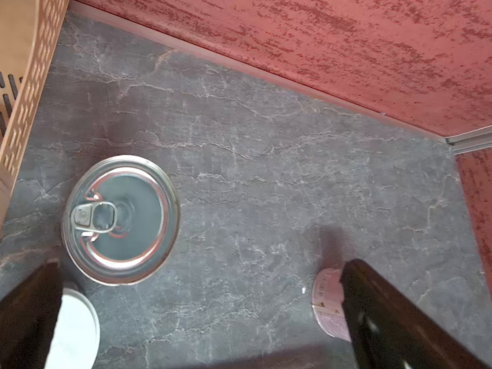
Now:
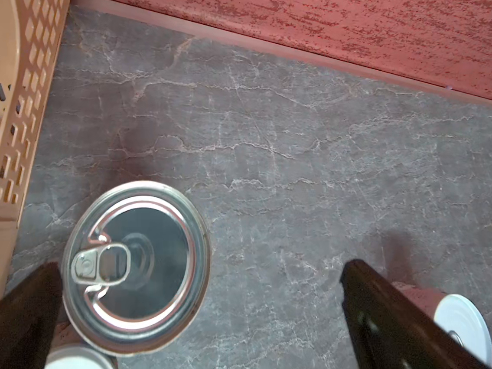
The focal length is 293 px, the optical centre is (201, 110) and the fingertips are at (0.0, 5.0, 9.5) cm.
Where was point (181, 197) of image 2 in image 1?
[160, 171]
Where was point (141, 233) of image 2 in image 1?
[126, 196]
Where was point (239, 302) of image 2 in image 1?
[198, 276]
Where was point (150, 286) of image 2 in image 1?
[131, 237]
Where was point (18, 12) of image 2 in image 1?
[38, 14]
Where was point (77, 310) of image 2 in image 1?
[75, 250]
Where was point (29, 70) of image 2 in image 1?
[36, 62]
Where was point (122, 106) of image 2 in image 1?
[108, 102]
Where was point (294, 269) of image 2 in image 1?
[246, 251]
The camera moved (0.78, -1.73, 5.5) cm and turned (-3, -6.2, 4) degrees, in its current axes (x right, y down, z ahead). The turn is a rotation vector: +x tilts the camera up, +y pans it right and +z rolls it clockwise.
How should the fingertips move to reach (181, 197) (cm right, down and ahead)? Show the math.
In image 1: (160, 171)
Lens distortion: small
With the camera's turn undone = (160, 171) rotated by (3, 6.2, -4) degrees = (196, 156)
Disparity in y = 156 − 197 = -41 px
Pixels from centre = 156 − 110 = 46 px
Depth = (focal length × move down − pixels from centre × move ahead) ÷ disparity = (293 × (-1.73) − 46 × 5.5) ÷ (-41) = (-506.89 − 253) ÷ (-41) = -759.89 ÷ (-41) = 18.5 cm
Right of the camera ≈ -1.3 cm
Down from the camera ≈ 5.1 cm
Offset = (right, down, depth) − fingertips = (-1.3, 5.1, 18.5) − (0.0, 5.0, 9.5) = (-1.3, 0.1, 9.0) cm
Between the fingers? no
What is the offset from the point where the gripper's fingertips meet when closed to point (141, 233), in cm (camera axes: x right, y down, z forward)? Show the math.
In image 1: (126, 196)
Lens distortion: small
With the camera's turn undone = (126, 196) rotated by (3, 6.2, -4) degrees = (165, 182)
Disparity in y = 182 − 233 = -51 px
Pixels from centre = 182 − 110 = 72 px
Depth = (focal length × move down − pixels from centre × move ahead) ÷ disparity = (293 × (-1.73) − 72 × 5.5) ÷ (-51) = (-506.89 − 396) ÷ (-51) = -902.89 ÷ (-51) = 17.7 cm
Right of the camera ≈ -3.6 cm
Down from the camera ≈ 7.0 cm
Offset = (right, down, depth) − fingertips = (-3.6, 7.0, 17.7) − (0.0, 5.0, 9.5) = (-3.6, 2.0, 8.2) cm
Between the fingers? no
